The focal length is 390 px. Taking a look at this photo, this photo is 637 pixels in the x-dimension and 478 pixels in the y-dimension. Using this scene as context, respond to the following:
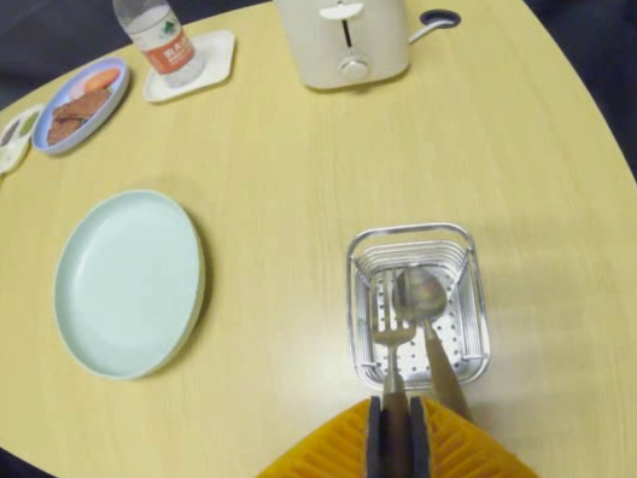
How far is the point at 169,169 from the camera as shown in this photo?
0.426 meters

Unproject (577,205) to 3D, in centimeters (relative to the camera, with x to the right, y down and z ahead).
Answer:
(22.5, -3.5, 28.7)

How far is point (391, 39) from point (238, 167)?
8.45 inches

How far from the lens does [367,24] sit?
0.306 meters

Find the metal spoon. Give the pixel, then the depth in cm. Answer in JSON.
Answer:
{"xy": [420, 295], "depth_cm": 26.7}

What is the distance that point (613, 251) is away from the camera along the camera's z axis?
10.19 inches

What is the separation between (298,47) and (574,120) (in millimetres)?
301

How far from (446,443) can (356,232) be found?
24.6 cm

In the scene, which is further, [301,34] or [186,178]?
[186,178]

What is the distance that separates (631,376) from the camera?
21.0 centimetres

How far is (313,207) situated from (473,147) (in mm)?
165

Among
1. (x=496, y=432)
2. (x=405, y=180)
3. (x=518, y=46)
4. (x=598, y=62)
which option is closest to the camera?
(x=496, y=432)

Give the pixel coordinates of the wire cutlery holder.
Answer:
[466,270]

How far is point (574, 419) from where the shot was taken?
0.212 meters

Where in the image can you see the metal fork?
[391, 343]

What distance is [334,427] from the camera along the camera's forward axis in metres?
0.115

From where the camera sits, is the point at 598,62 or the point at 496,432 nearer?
the point at 496,432

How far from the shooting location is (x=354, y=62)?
34.9 cm

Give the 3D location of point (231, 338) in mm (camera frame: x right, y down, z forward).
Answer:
(-78, 96, 319)

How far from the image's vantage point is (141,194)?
0.382 metres
